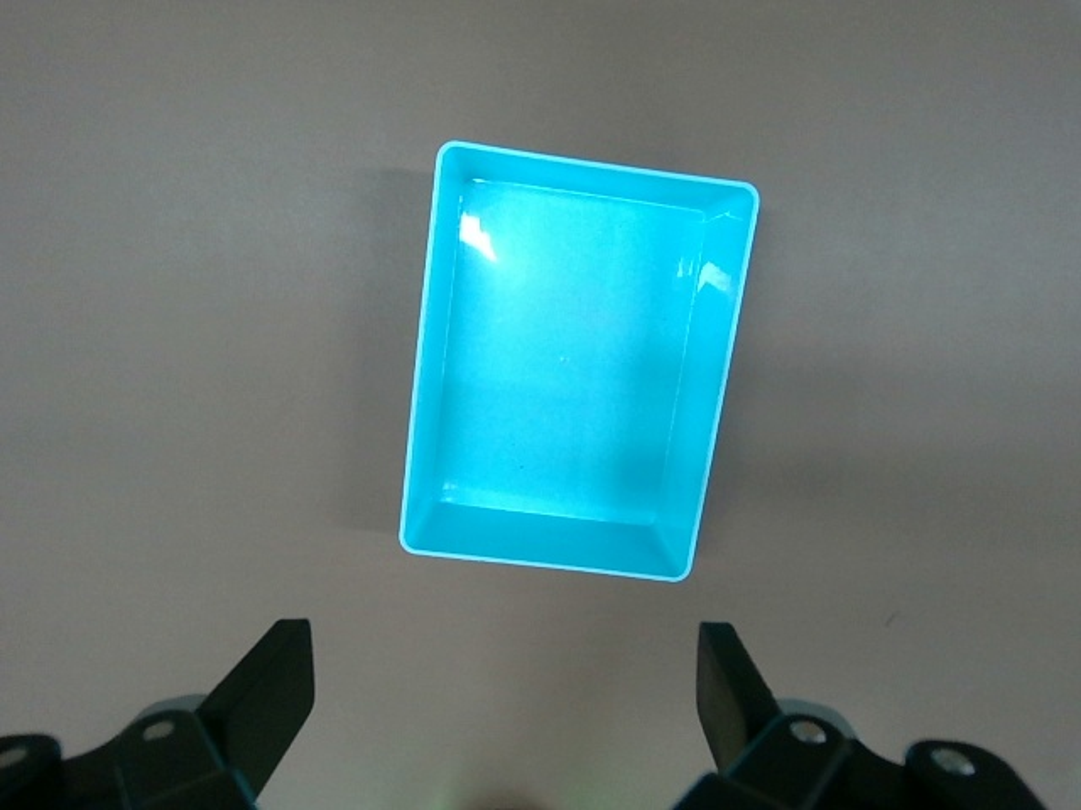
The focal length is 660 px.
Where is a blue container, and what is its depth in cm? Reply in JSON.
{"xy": [583, 282], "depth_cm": 59.4}
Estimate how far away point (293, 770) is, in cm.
68.1
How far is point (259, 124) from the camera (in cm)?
55.6
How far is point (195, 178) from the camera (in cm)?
56.3
